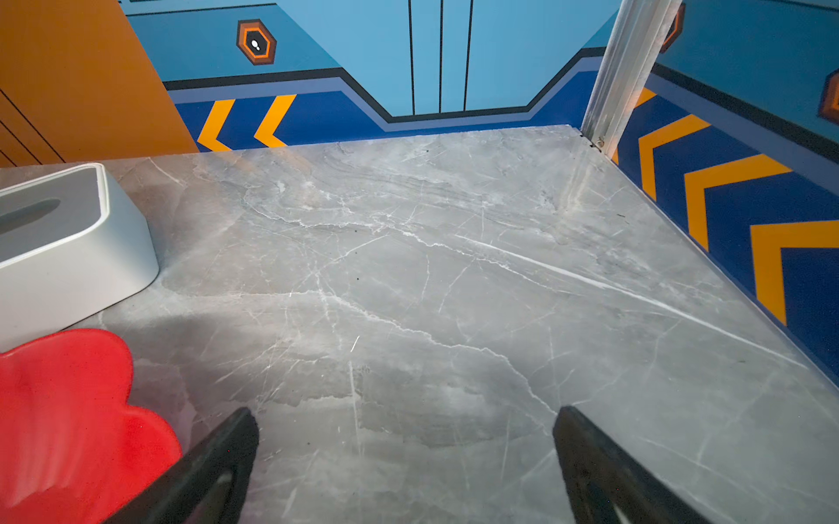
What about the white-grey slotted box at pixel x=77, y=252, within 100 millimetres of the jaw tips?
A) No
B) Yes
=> A
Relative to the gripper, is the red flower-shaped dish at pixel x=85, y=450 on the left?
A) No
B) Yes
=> B
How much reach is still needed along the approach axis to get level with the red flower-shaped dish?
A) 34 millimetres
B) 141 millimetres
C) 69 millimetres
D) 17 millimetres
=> A
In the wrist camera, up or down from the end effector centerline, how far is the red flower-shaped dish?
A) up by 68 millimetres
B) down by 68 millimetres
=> B
